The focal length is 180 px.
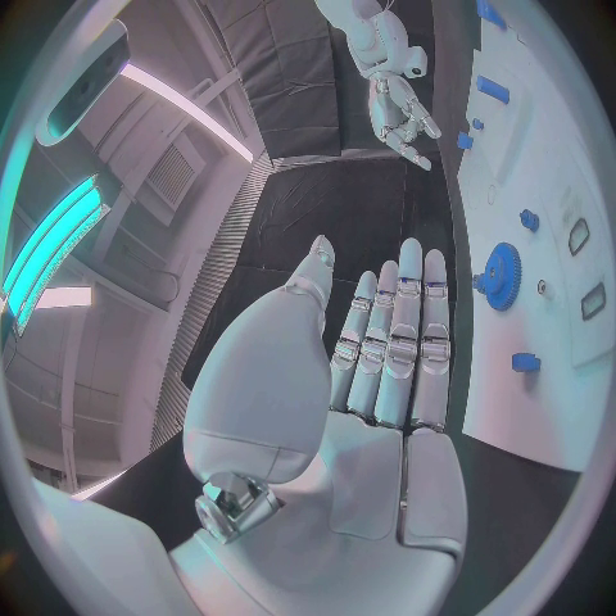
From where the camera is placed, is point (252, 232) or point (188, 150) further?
point (188, 150)

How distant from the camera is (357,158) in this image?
1.04 m

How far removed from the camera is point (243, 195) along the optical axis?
1.49 m

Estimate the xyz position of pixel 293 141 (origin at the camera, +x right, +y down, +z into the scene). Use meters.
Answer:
(-0.138, -1.040, 1.118)

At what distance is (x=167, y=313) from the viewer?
1.50 meters

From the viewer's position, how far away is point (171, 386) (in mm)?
1151

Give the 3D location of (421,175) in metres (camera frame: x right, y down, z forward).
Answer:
(0.678, -0.659, 0.827)

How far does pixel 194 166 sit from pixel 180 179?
0.24 meters

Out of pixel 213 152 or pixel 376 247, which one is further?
pixel 213 152

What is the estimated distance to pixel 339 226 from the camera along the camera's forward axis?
0.90 metres

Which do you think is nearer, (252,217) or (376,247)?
(376,247)

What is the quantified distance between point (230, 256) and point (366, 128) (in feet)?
4.26

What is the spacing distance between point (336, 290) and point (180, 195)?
2294mm

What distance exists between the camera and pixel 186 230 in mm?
1720

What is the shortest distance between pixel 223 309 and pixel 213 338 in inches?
6.28

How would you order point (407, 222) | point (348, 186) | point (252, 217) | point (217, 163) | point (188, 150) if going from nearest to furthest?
1. point (407, 222)
2. point (348, 186)
3. point (252, 217)
4. point (188, 150)
5. point (217, 163)

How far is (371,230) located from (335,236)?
190mm

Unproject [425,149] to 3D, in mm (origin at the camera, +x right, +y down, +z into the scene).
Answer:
(824, -922, 898)

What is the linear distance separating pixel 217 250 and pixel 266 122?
948 millimetres

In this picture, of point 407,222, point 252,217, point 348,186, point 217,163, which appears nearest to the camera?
point 407,222

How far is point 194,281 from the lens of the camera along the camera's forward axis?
145.8cm

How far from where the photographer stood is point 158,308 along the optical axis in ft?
4.94

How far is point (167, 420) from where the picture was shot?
41.89 inches
